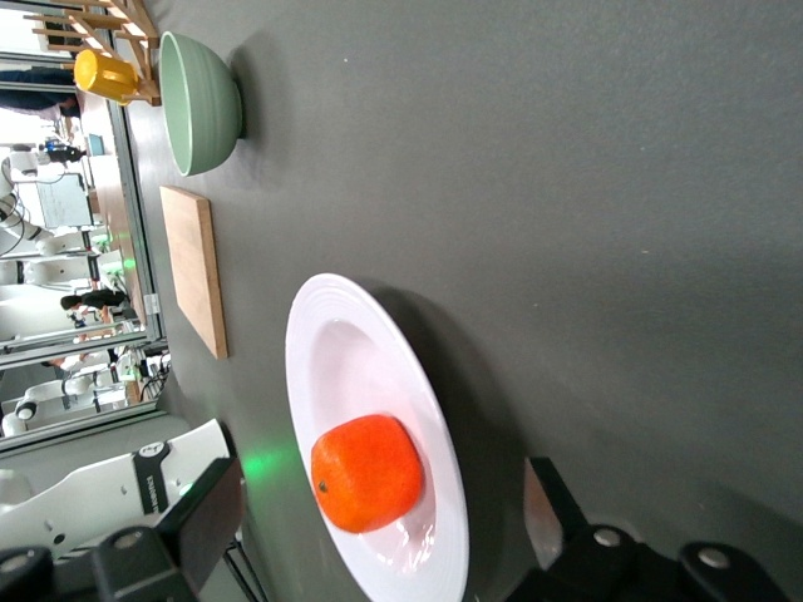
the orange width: 2.6 inches
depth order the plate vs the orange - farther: The plate
